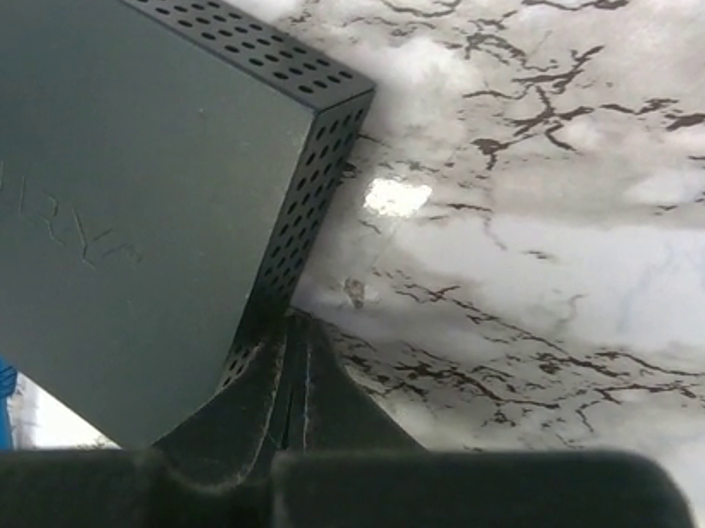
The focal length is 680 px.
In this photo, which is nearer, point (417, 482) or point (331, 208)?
point (417, 482)

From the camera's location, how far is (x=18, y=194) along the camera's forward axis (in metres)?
0.136

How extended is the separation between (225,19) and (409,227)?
0.170 feet

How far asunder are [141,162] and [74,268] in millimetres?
32

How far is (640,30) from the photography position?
10.3cm

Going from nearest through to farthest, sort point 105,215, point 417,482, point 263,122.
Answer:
1. point 417,482
2. point 263,122
3. point 105,215

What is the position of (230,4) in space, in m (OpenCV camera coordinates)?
(-0.023, -0.050, 0.127)

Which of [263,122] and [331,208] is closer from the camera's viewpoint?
[263,122]

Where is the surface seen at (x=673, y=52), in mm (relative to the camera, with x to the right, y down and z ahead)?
(49, -32, 102)

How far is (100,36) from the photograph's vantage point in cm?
11.4

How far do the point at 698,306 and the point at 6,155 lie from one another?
5.26 inches

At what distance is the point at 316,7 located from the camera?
0.402 ft

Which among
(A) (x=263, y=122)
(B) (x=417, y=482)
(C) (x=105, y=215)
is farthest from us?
(C) (x=105, y=215)

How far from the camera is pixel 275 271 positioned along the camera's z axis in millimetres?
128

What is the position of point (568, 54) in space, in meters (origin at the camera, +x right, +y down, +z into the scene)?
(0.035, -0.034, 0.108)

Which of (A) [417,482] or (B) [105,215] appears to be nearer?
(A) [417,482]

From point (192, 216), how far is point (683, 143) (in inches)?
3.24

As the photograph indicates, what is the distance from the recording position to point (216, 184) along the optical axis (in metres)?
0.115

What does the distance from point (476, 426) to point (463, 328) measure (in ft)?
0.075

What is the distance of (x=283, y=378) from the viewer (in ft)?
0.355

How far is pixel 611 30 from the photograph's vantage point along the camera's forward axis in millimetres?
104

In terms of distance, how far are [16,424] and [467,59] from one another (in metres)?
0.190

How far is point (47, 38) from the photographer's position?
0.119 metres
